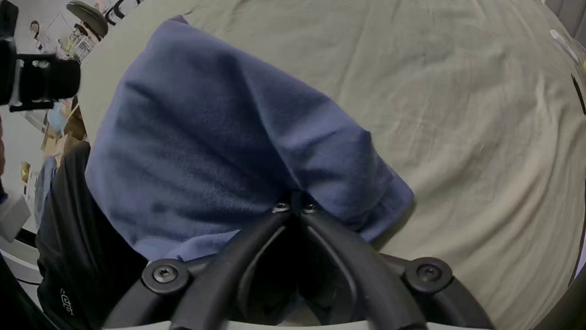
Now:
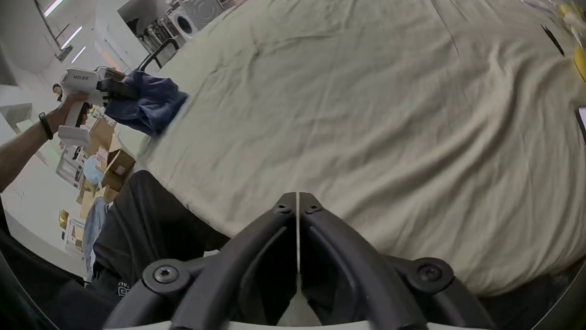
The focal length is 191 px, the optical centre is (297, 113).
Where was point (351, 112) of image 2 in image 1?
[389, 117]
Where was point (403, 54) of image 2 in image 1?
[455, 49]
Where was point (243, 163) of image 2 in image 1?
hidden
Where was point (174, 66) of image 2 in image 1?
[149, 4]
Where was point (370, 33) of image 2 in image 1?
[410, 6]
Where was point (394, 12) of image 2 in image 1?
out of view
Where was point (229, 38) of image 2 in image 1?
out of view
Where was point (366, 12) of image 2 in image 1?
out of view
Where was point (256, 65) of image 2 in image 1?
[243, 10]
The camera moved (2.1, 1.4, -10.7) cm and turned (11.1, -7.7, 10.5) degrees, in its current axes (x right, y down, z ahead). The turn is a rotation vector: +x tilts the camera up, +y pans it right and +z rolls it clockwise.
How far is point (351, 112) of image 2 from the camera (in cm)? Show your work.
In image 1: (389, 117)
Lens distortion: too large to triangulate
Estimated depth ≈ 22.5 cm
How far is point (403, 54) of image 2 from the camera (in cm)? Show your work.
In image 1: (455, 49)
Lens distortion: too large to triangulate
Estimated depth ≈ 25.2 cm
